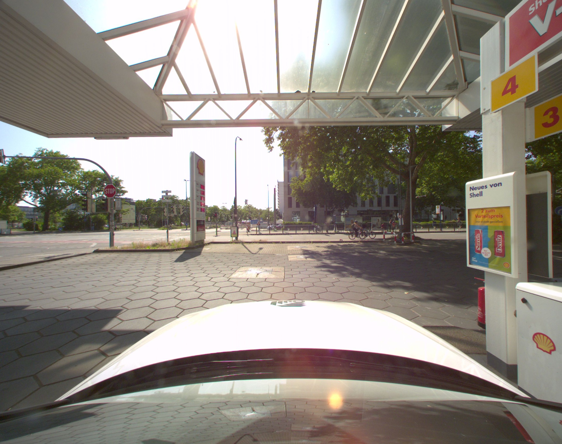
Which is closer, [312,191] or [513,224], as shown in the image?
[513,224]

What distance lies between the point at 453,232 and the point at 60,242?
146 feet

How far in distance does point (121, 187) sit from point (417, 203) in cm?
7796

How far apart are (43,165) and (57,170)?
224cm

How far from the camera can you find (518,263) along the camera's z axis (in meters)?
1.93

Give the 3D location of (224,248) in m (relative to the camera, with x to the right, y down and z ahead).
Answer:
(-3.51, 1.60, 12.25)

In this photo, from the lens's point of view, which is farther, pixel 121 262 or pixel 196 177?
pixel 196 177

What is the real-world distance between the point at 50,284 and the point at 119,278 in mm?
1415

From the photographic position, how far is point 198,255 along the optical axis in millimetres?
9943

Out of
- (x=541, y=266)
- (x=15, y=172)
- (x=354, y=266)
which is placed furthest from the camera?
(x=15, y=172)

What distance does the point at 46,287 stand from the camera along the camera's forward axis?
16.9 feet

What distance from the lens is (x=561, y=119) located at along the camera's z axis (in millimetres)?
1664

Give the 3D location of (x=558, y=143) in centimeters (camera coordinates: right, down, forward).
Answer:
(1312, -365, 1010)

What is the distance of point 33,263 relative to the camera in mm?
8297

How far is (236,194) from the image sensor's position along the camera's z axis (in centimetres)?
1848

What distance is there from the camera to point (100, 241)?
21.0 metres

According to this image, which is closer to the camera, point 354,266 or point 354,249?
point 354,266

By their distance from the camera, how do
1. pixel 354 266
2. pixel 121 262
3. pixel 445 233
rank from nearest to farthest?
pixel 354 266 → pixel 121 262 → pixel 445 233

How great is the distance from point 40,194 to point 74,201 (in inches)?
206

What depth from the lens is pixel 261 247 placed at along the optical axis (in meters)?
12.7

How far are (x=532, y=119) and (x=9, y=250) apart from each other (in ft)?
85.6

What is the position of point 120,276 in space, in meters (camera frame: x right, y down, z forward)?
(-4.74, 1.58, 6.05)

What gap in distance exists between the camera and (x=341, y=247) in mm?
12380
